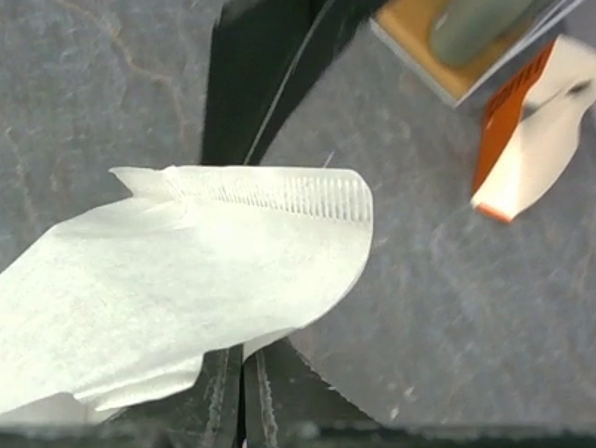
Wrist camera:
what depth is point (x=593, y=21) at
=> 0.833 meters.
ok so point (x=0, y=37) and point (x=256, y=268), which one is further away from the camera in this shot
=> Point (x=0, y=37).
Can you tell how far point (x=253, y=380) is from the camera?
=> 0.094 meters.
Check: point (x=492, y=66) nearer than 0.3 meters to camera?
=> Nope.
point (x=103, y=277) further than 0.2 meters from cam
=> Nope.
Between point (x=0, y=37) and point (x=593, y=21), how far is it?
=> 0.700 meters.
